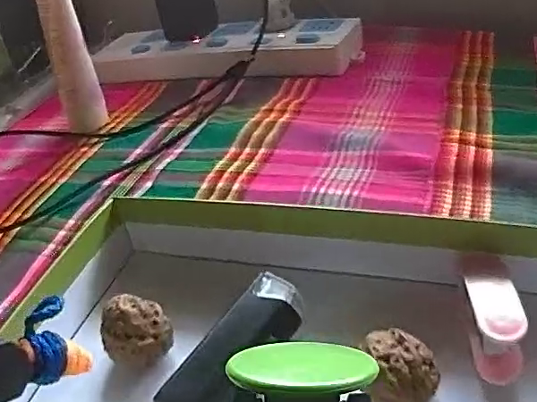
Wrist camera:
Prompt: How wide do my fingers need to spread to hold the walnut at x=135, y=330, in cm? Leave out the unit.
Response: 2.9

